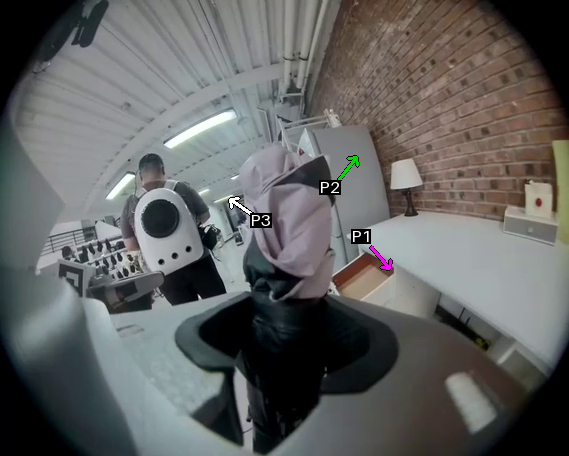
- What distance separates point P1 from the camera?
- roughly 61.2 cm
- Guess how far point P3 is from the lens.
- roughly 428.2 cm
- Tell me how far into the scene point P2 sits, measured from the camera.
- roughly 88.2 cm
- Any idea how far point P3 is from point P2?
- roughly 418.1 cm
